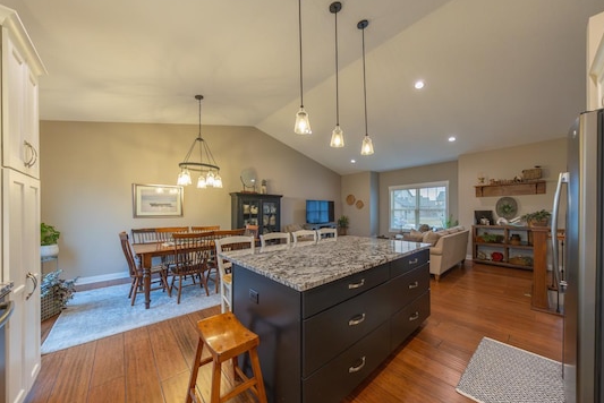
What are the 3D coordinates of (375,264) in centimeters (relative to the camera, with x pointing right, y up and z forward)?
(52, -44, 155)

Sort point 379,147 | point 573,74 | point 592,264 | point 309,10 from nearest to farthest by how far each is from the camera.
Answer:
point 592,264
point 309,10
point 573,74
point 379,147

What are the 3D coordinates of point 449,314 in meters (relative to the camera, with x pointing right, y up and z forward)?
(1.75, -1.34, 2.55)

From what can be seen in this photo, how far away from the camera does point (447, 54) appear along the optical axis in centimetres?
312

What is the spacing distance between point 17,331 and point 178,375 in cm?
97

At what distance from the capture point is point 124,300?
134 inches

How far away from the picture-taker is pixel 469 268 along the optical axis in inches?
180

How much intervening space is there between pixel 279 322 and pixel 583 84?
16.3ft

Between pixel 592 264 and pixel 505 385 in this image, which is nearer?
pixel 592 264

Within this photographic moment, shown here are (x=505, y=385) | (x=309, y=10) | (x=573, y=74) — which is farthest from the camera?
(x=573, y=74)

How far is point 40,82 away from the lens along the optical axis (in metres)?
3.07

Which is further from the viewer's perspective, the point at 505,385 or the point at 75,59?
the point at 75,59

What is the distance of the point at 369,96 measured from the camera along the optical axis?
14.0 ft

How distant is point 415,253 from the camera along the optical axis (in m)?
2.05

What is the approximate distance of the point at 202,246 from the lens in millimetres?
3420

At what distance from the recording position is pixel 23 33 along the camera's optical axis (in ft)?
4.89

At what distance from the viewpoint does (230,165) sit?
224 inches

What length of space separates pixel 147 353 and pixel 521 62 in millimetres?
5399

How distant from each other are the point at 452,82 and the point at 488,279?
338 cm

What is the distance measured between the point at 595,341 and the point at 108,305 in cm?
456

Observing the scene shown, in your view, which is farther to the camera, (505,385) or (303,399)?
(505,385)

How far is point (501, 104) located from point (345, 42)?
9.61ft

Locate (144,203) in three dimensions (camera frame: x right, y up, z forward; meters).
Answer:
(-2.93, -0.06, 4.74)
